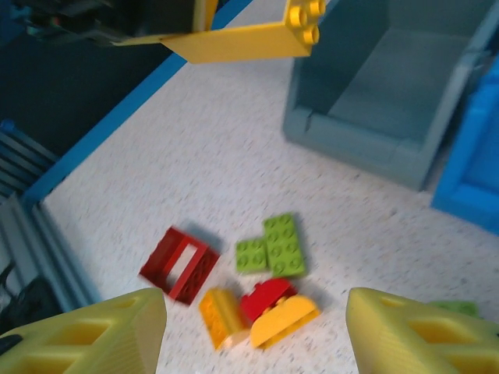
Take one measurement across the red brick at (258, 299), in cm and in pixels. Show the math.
Real size ~ 4.9 cm
Opposite edges: (242, 311), (289, 280)
Size in pixels = sqrt((289 - 242)**2 + (311 - 280)**2) = 56 px
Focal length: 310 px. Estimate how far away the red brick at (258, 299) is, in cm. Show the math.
Depth = focal length * real size / size in pixels = 310 * 4.9 / 56 = 27.1 cm
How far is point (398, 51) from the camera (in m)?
0.396
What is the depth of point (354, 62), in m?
0.387
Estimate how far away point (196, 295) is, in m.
0.325
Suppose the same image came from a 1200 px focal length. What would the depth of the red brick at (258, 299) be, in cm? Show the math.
Depth = focal length * real size / size in pixels = 1200 * 4.9 / 56 = 105.0 cm
